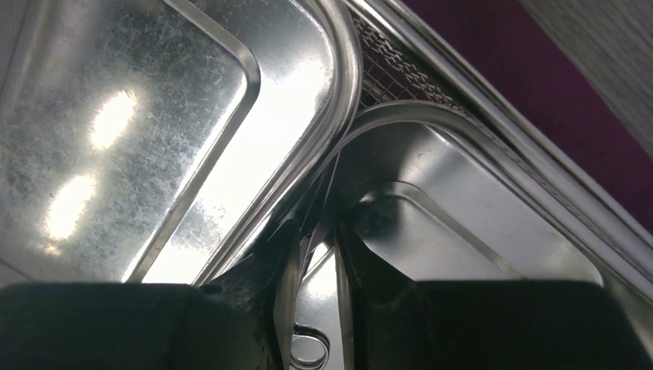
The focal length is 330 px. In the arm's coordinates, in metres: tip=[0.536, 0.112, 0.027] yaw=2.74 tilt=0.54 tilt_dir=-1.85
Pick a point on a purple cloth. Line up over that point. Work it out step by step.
Purple cloth: pixel (490, 30)
Spot straight below the gripper: (316, 228)
Error right in the picture ~ 0.066 m
Error up in the picture ~ 0.081 m
Picture right, in the arm's axes = (cos(yaw), sin(yaw)) = (cos(2.74), sin(2.74)) = (-0.920, 0.391)
Picture up, in the arm's axes = (-sin(yaw), cos(yaw)) = (-0.391, -0.920)
Move = error right * picture right + error up * picture up = 0.066 * (-0.920, 0.391) + 0.081 * (-0.391, -0.920) = (-0.092, -0.049) m
New position = tip + move = (0.536, 0.112) + (-0.092, -0.049) = (0.444, 0.063) m
Length of the move = sqrt((-0.092)**2 + (-0.049)**2) = 0.104 m
Lined up before the move (within 0.02 m)? 0.104 >= 0.02, so no
